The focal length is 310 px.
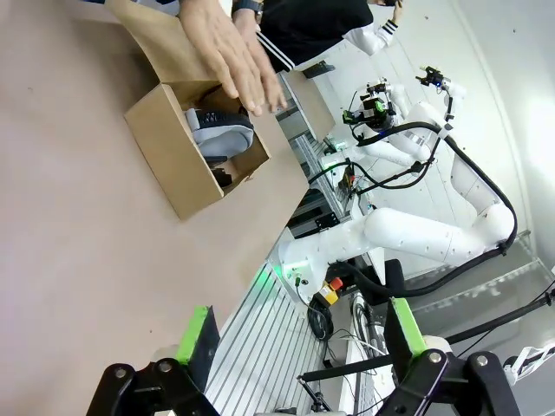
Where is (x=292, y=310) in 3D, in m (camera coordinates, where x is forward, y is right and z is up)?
(0.930, 0.044, -0.300)

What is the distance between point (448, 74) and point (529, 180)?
1.474m

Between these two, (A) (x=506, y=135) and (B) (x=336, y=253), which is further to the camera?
(A) (x=506, y=135)

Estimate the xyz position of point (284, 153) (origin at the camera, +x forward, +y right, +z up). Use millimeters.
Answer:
(964, 20, 183)

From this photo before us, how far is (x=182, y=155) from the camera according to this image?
0.412 metres

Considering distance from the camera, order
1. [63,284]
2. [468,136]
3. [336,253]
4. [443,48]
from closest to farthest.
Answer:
[63,284] → [336,253] → [443,48] → [468,136]

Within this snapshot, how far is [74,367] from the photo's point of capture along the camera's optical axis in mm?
229

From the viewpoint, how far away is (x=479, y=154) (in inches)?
115.08

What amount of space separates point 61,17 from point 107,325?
1.472 ft

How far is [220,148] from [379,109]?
51.9 cm

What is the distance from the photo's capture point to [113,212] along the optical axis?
348mm

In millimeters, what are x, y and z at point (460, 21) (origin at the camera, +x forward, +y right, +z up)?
(2402, 1875, 1969)

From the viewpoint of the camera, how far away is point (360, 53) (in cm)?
285.2

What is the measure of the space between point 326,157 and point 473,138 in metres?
2.040

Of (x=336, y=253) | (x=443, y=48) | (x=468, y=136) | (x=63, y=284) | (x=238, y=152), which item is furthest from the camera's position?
(x=468, y=136)

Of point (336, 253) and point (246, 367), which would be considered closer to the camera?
point (246, 367)

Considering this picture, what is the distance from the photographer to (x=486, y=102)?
2.671 m

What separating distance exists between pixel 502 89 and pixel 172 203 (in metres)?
3.391

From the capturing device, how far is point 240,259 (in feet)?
1.819

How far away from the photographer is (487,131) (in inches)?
109.94

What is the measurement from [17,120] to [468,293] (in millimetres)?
3775

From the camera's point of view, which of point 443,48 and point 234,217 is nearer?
point 234,217

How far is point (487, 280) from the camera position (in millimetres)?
2946
